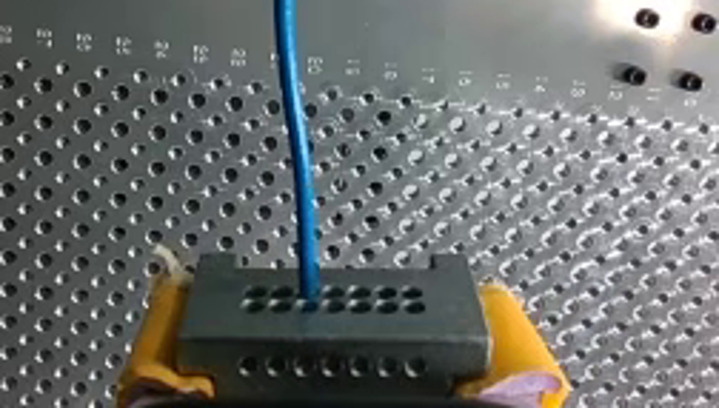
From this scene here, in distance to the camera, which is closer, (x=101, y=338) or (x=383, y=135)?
(x=383, y=135)

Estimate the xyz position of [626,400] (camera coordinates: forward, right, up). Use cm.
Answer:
(52.2, 15.8, -11.7)

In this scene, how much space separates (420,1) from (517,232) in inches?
5.51

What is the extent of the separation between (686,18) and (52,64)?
326 millimetres

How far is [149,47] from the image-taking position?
0.44 m

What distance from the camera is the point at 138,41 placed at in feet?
1.43

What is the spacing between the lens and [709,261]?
1.617ft

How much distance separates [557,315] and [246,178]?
19.5 cm

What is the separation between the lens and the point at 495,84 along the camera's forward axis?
1.485 feet

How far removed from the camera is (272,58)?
442 millimetres

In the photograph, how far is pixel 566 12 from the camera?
17.41 inches

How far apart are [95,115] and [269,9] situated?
0.11 metres

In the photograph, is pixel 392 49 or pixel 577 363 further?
pixel 577 363

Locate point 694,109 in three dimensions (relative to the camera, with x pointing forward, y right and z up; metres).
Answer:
(0.463, 0.177, 0.050)

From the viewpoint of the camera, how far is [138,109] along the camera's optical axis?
1.474ft

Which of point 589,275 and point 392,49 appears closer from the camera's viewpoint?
point 392,49

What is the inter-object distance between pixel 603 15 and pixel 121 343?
0.32 meters

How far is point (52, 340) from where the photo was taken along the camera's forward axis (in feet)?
1.61

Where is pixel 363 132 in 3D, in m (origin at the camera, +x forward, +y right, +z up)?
(0.463, 0.002, 0.039)

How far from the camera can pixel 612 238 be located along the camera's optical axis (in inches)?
19.13

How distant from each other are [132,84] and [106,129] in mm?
29
